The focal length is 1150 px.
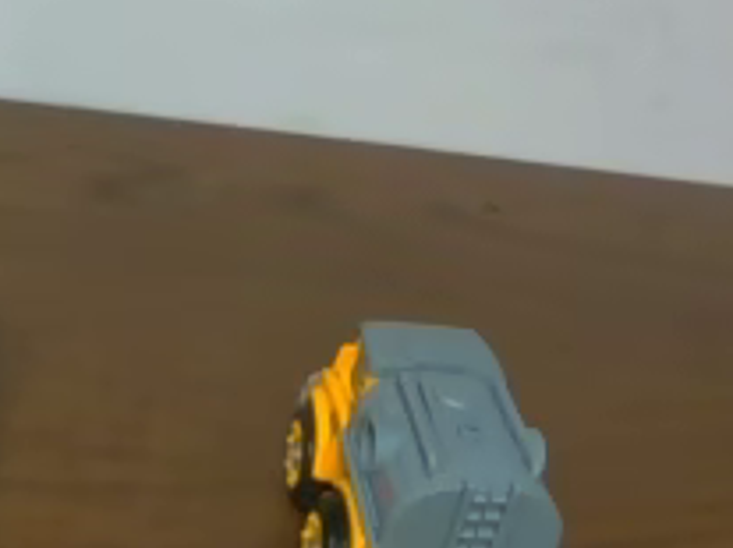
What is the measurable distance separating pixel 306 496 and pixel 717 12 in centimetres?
38.9

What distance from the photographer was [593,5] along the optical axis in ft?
1.99

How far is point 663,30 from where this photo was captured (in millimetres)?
620

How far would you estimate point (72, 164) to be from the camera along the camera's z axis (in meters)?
0.54

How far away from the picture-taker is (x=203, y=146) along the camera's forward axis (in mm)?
585

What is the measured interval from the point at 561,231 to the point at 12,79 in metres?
0.29

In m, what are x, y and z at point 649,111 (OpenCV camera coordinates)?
(0.150, -0.088, 0.643)

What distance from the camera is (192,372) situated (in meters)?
0.42

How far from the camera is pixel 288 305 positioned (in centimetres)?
47.2

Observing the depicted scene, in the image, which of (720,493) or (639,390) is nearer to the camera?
(720,493)

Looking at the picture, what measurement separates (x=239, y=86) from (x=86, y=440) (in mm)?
270

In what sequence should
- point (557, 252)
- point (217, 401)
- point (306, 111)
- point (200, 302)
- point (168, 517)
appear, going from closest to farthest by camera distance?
point (168, 517) < point (217, 401) < point (200, 302) < point (557, 252) < point (306, 111)

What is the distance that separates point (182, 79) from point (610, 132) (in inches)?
9.25

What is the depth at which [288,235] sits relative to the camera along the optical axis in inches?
20.62

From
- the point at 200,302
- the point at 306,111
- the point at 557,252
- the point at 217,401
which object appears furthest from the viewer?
the point at 306,111

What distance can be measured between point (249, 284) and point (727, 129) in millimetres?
313

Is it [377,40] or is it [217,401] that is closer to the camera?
[217,401]

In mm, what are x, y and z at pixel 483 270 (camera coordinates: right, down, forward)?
(51, -2, 531)

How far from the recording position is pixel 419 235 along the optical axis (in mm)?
550

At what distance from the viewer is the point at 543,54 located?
2.018 ft

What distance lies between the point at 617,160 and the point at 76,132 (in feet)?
0.97

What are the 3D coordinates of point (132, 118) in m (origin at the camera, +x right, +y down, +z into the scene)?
(-0.124, -0.082, 0.599)

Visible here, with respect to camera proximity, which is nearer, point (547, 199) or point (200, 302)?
point (200, 302)
